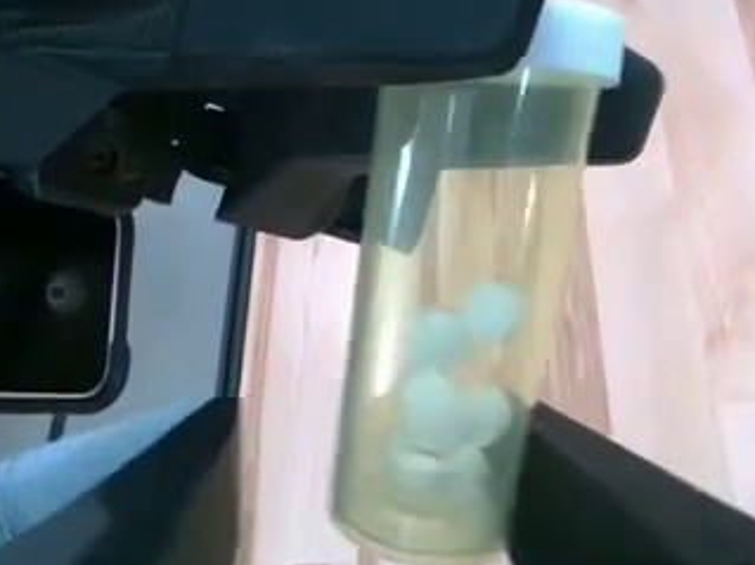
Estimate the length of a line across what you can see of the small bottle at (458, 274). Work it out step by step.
Physical span: about 2.4 cm
Edge pixels: (360, 250), (560, 299)
Span in the image = sqrt((560 - 360)^2 + (299 - 250)^2) = 206 px
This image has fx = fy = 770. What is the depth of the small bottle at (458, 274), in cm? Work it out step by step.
Depth = focal length * physical span / span in the image = 770 * 2.4 / 206 = 9.0 cm
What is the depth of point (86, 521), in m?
0.068
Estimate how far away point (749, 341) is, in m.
0.318
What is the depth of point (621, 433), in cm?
33.6
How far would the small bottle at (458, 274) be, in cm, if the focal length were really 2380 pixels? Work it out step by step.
Depth = focal length * physical span / span in the image = 2380 * 2.4 / 206 = 27.7 cm
